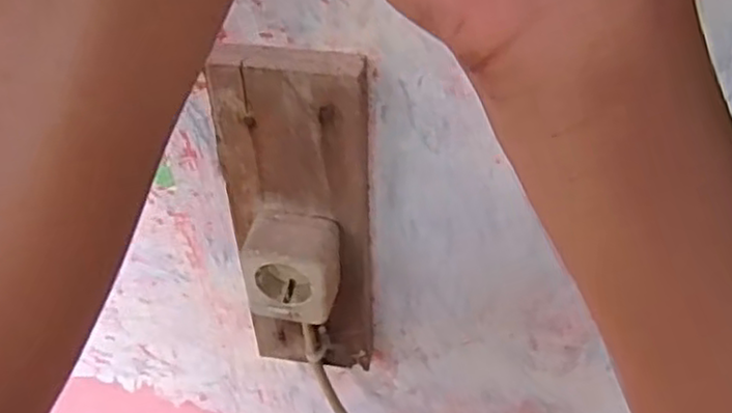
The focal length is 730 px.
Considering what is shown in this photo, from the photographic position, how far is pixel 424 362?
0.613 metres

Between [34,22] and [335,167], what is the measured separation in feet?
0.837

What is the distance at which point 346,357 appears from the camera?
0.593 meters

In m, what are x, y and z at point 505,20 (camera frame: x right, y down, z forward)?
(0.036, -0.048, 0.190)

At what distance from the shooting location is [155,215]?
55.2cm

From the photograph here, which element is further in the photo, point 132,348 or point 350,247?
point 132,348

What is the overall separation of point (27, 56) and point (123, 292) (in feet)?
1.477

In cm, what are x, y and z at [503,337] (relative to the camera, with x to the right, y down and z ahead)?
(10.8, 10.3, 57.3)

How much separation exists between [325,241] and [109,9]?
0.905 ft

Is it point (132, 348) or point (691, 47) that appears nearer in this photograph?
point (691, 47)

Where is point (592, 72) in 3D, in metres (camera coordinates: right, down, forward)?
(0.060, -0.036, 0.194)

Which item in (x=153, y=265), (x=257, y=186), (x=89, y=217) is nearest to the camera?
(x=89, y=217)

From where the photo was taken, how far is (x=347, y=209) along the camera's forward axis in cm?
47.9

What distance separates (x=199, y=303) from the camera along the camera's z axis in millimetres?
612

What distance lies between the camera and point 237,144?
456mm

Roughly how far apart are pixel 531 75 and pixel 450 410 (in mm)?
511

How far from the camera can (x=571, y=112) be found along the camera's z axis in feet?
0.669

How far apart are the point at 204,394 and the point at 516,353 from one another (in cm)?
31.2

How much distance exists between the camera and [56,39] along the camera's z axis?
0.209 m

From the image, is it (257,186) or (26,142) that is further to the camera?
(257,186)

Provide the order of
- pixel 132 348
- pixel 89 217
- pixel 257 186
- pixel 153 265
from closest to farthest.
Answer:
1. pixel 89 217
2. pixel 257 186
3. pixel 153 265
4. pixel 132 348

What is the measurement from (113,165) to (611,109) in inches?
6.11

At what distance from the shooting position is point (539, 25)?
0.189 m
